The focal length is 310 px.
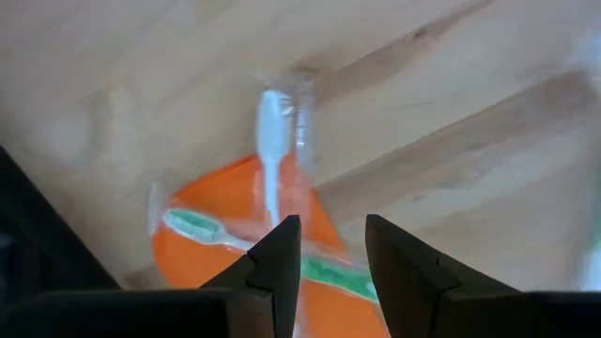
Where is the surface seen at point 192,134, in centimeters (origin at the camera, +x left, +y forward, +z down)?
(5.6, 15.4, -1.9)

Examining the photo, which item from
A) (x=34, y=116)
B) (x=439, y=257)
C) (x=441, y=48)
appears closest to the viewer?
(x=439, y=257)

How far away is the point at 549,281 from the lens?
0.555 ft

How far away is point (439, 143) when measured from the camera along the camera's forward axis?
0.486ft

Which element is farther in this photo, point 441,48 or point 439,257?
point 441,48

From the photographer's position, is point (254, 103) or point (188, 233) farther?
point (188, 233)

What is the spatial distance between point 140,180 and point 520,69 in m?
0.195

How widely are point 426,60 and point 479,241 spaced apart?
101 mm

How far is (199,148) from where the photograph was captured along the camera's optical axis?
0.513 ft

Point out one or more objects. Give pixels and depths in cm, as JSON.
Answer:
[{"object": "white handle", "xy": [273, 155], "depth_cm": 15.1}]

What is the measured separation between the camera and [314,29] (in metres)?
0.135

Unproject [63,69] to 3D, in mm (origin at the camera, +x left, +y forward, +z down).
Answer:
(117, 147, -50)

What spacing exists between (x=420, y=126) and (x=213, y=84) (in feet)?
0.333

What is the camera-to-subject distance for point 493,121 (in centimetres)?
14.3

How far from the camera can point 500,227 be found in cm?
16.1

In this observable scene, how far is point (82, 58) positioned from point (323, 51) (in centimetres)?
11.6

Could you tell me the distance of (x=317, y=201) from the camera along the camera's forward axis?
16.0cm

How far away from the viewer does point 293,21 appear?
13.5cm
